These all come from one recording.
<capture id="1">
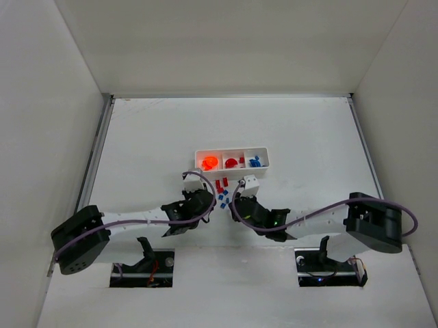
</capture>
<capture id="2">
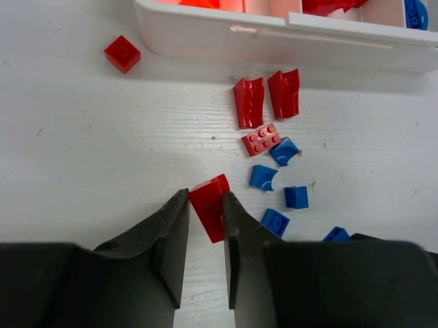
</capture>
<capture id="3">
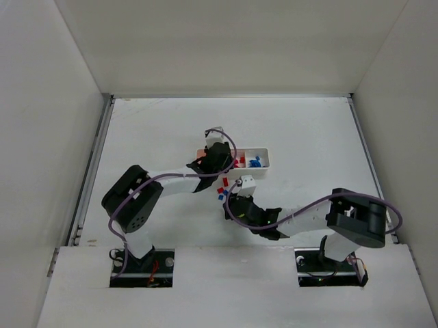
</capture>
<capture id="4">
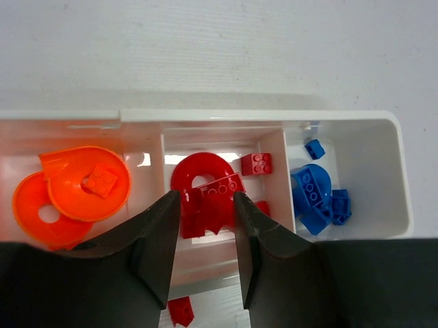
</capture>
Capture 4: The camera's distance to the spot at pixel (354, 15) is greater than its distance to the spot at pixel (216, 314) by 8 cm.
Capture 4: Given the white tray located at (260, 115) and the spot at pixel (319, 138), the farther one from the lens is the spot at pixel (319, 138).
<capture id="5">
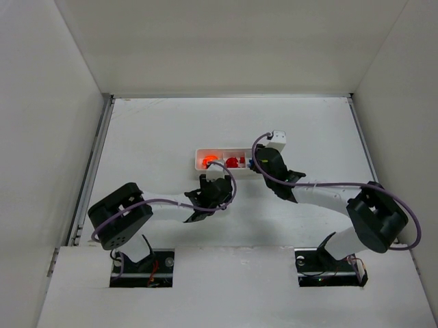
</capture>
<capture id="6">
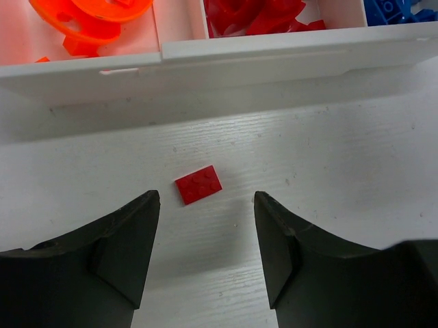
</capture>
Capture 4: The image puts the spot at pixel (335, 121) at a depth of 19 cm.
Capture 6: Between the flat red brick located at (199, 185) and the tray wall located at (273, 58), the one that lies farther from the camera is the flat red brick.
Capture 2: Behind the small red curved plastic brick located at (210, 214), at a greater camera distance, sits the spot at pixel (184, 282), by 3 cm.
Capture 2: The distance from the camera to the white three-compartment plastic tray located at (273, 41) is 17 cm.
